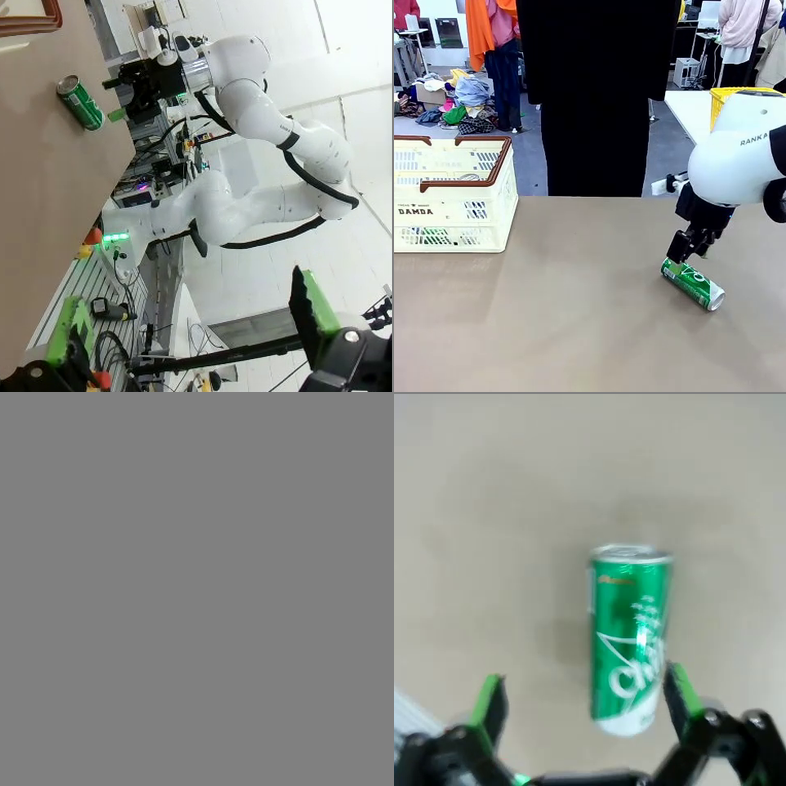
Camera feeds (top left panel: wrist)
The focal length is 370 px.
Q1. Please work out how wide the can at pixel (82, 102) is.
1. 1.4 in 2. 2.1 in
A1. 2

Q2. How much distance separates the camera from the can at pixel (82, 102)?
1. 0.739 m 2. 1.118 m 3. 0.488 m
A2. 1

